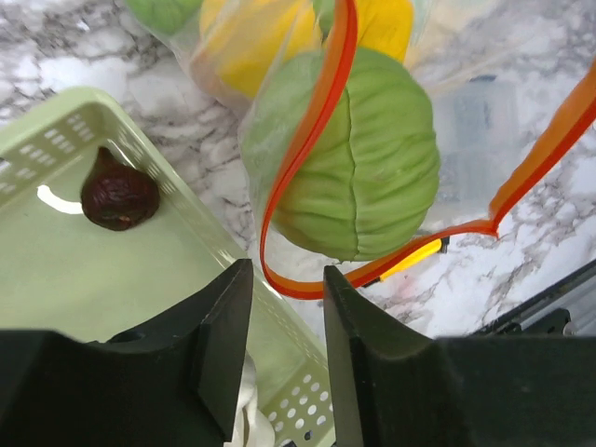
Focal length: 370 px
Question: Depth estimate for pixel 28,102, please. [cm] Say it as you would aloud.
Answer: Twenty-six centimetres.

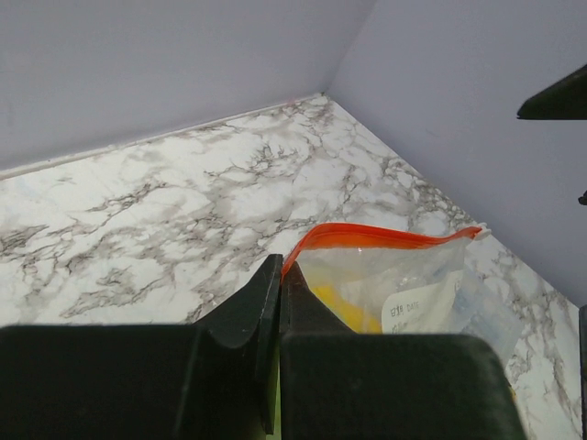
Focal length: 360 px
Question: Depth estimate for pixel 285,118, please. [cm] Say it as you would aloud.
Answer: Seventy centimetres.

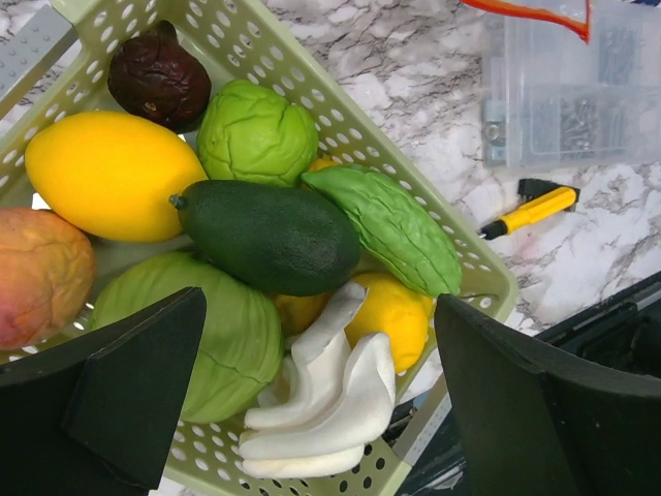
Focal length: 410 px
Question: Depth estimate for pixel 420,124, please. [cm] Say it as you would aloud.
Answer: Thirty-three centimetres.

